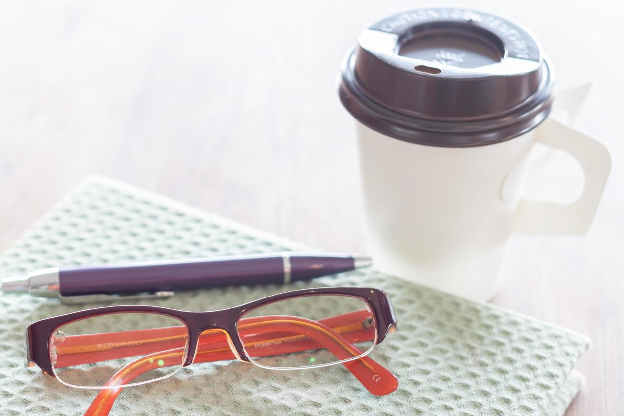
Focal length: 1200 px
[request] Estimate how far from the lens the eyeglasses at (210, 339) is.
[reply] 44.9 centimeters
[request] In this picture, how far from the camera is the pen clip at (112, 297)?
[reply] 47.4 centimeters
[request] what depth is the white paper cup at (457, 147) at
[reply] 43.3 centimeters
[request] Which is nearer to us in this shot, the brown plastic lid at (446, 78) or the surface at (46, 234)?
[reply] the brown plastic lid at (446, 78)
[request] Please report the distance between the lens and the pen at (177, 275).
[reply] 47.3 centimeters
[request] How far does the camera sit from the eyeglass nose bridge at (214, 325)?
[reply] 43.9 centimeters
[request] Say how far the pen clip at (112, 297) is from the brown plastic lid at (446, 78).
[reply] 15.6 centimeters
[request] What distance separates the pen at (177, 275) from the eyeglass nose bridge at (214, 325)?
[reply] 4.2 centimeters
